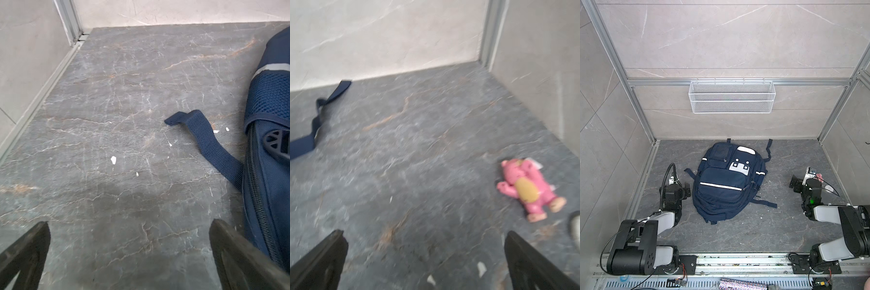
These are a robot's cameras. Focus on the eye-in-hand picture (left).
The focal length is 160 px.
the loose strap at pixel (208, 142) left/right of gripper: right
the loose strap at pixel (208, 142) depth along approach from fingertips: 107 millimetres
